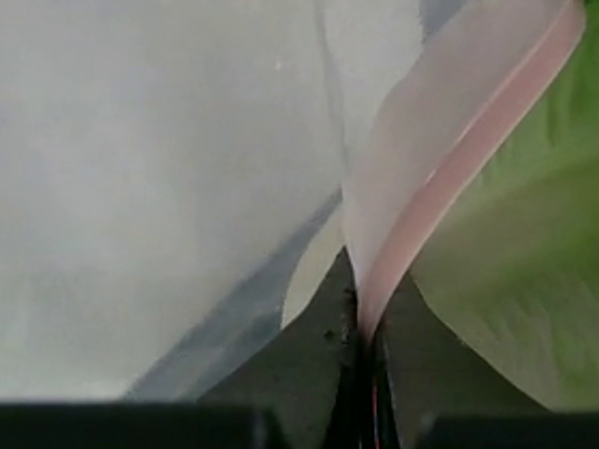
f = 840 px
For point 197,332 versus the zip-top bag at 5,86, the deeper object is point 197,332.
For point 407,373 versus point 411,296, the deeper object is point 411,296.
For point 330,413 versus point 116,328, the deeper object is point 116,328.
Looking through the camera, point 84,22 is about 372 mm away.
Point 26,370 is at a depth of 392 mm.
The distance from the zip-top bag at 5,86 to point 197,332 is 195 mm.
